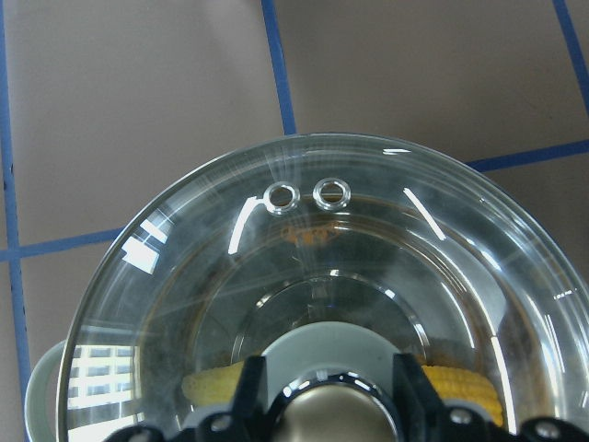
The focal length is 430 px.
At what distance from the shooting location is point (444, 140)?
0.340 m

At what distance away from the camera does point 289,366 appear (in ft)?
0.519

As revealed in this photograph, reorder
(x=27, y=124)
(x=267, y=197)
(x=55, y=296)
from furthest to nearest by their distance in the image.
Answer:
(x=27, y=124) → (x=55, y=296) → (x=267, y=197)

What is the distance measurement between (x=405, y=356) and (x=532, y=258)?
9.4cm

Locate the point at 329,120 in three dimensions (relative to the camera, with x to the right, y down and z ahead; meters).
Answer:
(0.024, -0.081, 0.350)

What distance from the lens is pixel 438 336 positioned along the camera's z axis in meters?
0.262

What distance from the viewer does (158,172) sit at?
0.353 meters

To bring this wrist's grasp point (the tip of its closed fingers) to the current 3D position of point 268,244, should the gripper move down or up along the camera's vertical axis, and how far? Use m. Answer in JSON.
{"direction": "up", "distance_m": 0.044}

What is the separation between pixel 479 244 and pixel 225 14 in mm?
288

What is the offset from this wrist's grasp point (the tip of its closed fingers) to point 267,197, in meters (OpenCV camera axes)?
(-0.029, -0.072, 0.079)

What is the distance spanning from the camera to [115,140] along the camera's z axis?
1.181 ft

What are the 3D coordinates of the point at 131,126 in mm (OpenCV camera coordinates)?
(-143, -78, 361)

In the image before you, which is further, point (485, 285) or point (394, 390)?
point (485, 285)

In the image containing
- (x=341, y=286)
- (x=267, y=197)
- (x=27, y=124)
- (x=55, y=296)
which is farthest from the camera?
(x=27, y=124)

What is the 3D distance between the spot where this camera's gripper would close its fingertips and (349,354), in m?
0.012

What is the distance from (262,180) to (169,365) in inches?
4.70

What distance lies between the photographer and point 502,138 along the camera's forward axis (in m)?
0.337

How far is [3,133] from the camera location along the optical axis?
368 mm

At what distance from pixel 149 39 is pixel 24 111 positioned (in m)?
0.127

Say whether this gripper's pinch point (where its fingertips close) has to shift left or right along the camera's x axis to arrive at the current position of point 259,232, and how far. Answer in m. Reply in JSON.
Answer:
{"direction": "left", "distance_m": 0.035}

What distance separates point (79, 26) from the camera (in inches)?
14.85

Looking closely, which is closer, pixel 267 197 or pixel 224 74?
pixel 267 197

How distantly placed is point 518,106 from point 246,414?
32.7cm

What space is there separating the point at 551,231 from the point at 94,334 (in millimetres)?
319

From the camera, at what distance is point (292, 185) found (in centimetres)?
23.6

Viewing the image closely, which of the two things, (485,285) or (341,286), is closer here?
(485,285)

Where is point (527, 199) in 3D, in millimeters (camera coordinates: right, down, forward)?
(177, -15, 329)
